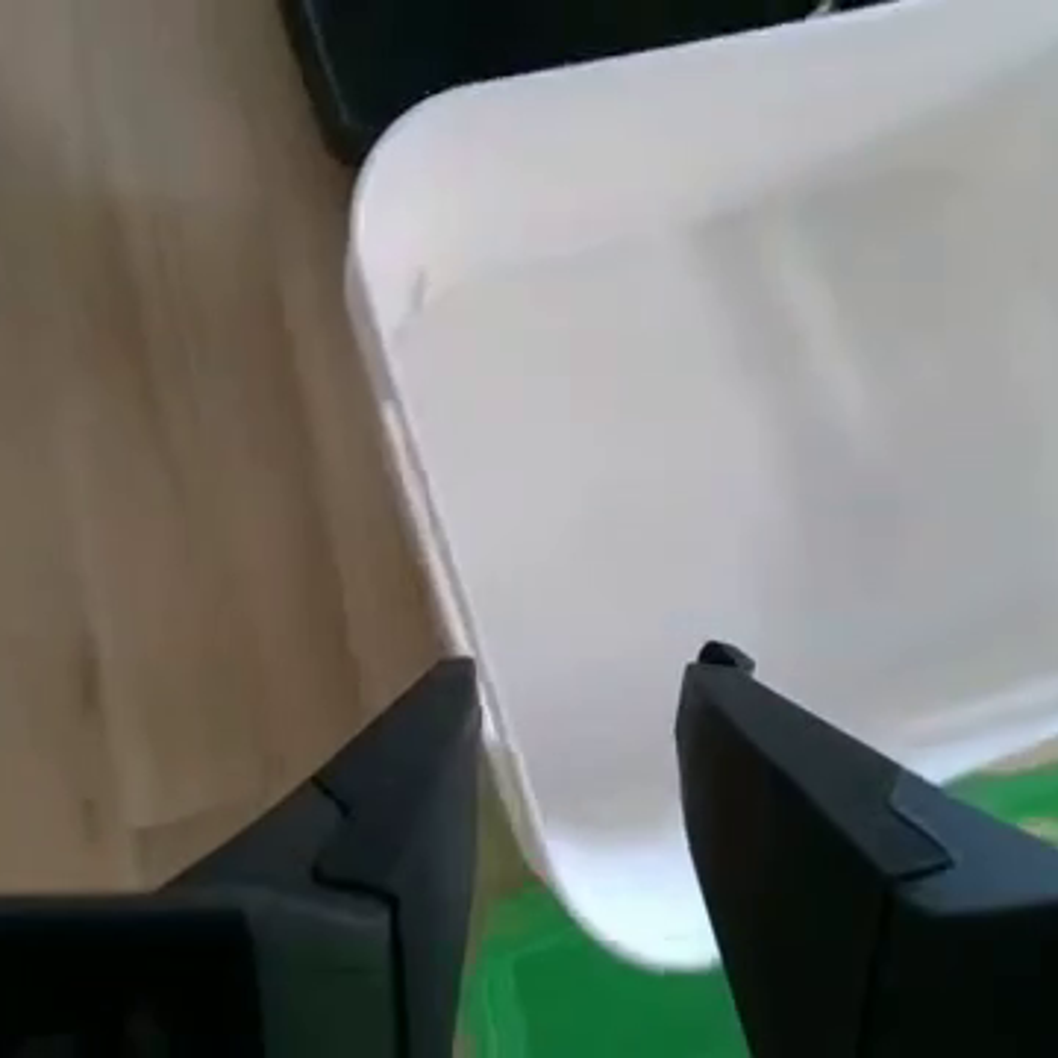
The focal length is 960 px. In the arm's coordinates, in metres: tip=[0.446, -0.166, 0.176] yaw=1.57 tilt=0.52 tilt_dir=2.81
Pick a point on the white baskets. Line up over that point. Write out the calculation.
White baskets: at (859, 415)
Spot straight below the gripper: (417, 672)
Error right in the image ≈ 0.125 m
Error up in the image ≈ 0.076 m
Image right, in the arm's axes = (cos(yaw), sin(yaw)) = (cos(1.57), sin(1.57)) = (0.001, 1.000)
Image up, in the arm's axes = (-sin(yaw), cos(yaw)) = (-1.000, 0.001)
Move = error right × image right + error up × image up = 0.125 × (0.001, 1.000) + 0.076 × (-1.000, 0.001) = (-0.076, 0.125) m
New position = tip + move = (0.446, -0.166) + (-0.076, 0.125) = (0.370, -0.041) m
Length of the move = √((-0.076)² + 0.125²) = 0.146 m
Lined up before moving (within 0.02 m)? 0.146 ≥ 0.02, so no
